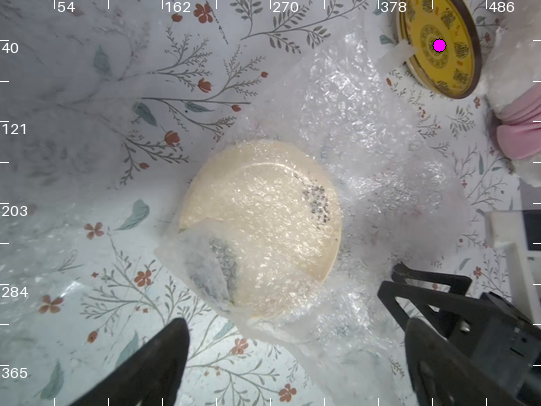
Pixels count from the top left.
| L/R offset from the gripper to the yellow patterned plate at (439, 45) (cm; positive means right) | +19 |
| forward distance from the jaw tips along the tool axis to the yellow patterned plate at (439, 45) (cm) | 31 |
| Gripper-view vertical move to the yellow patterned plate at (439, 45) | up |
